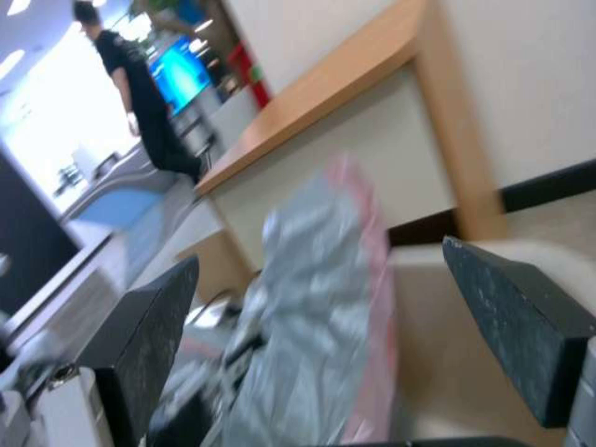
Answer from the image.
From the camera, how far is the spot at (446, 115)? -> Approximately 0.363m
Depth comparison between the spot at (575, 81) and the spot at (285, 151): which is farther? -> The spot at (575, 81)
distance camera the spot at (411, 57) -> Approximately 0.314m
How far apart are the spot at (285, 151) and the spot at (540, 25) in real space, point to point? -> Approximately 0.507m
Under 1m from the camera, the spot at (386, 182)? Yes or no? -> Yes
Could you estimate how far the spot at (540, 25) is from the camera? -> Approximately 0.545m
What's the distance from my viewpoint to the spot at (505, 99)? -> Approximately 0.618m
Distance of the spot at (386, 182) relative to the spot at (505, 99)? -> Approximately 0.405m
